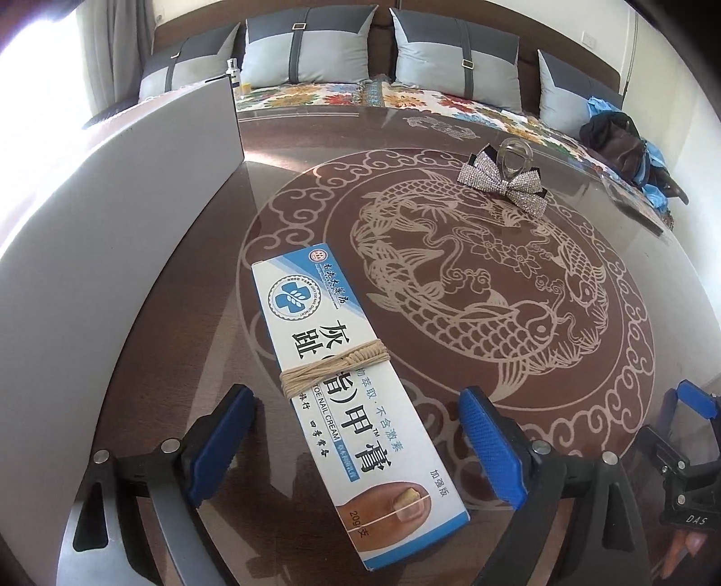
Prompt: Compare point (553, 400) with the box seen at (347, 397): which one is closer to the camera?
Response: Comparing how far point (553, 400) and the box seen at (347, 397) are from the camera, the nearer is the box seen at (347, 397).

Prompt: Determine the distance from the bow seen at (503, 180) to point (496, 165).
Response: The vector from the bow seen at (503, 180) to point (496, 165) has a length of 0.017 metres.

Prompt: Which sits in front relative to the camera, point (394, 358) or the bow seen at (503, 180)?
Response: Comparing how far point (394, 358) and the bow seen at (503, 180) are from the camera, the nearer is point (394, 358).

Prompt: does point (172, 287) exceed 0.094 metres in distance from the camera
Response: Yes.

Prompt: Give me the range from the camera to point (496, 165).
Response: The camera depth at point (496, 165) is 0.204 metres.

